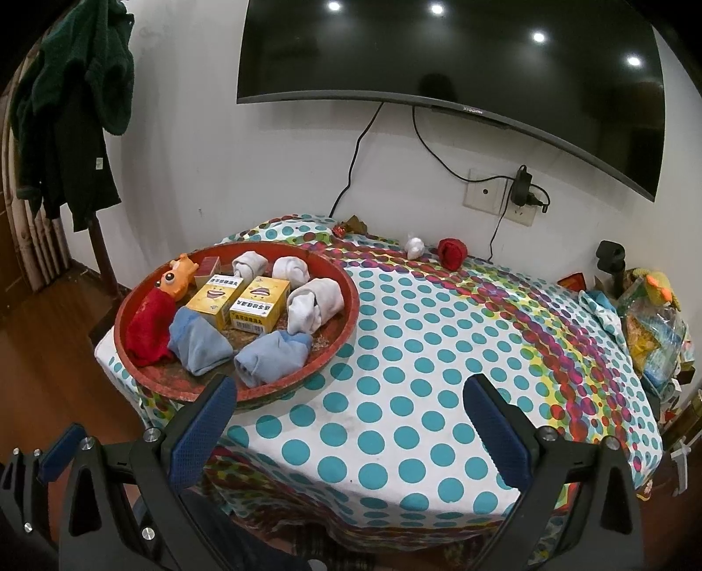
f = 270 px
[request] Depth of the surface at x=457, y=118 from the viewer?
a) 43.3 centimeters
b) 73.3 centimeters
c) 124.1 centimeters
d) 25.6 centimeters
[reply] a
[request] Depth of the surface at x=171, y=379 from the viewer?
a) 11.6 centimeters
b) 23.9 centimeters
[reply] b
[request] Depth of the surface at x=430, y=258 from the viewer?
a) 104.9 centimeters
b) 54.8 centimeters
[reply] b
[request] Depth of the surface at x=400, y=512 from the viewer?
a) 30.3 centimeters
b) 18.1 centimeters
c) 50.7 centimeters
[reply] b
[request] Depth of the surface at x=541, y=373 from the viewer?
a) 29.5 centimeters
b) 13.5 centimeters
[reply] a
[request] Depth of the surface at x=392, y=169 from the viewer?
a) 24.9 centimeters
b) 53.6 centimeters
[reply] b
